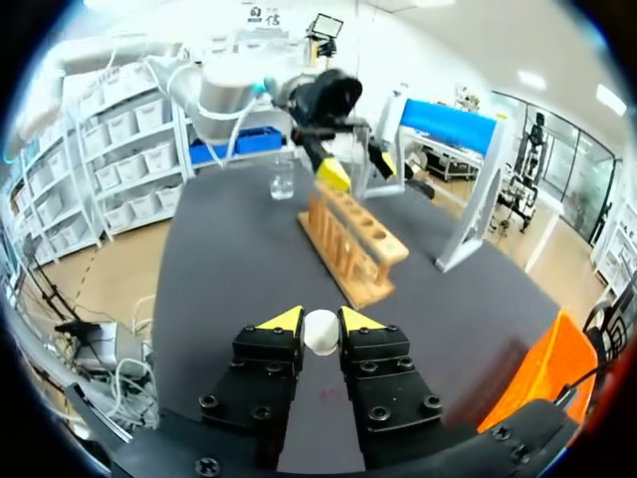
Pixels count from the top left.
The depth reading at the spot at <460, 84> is 274 cm.
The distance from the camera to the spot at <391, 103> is 37 cm.
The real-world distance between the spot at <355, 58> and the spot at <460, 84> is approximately 259 cm.
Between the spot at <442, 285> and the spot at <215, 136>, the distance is 49 cm.
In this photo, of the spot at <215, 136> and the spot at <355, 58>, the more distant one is the spot at <355, 58>.
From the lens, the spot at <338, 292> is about 30 cm away.
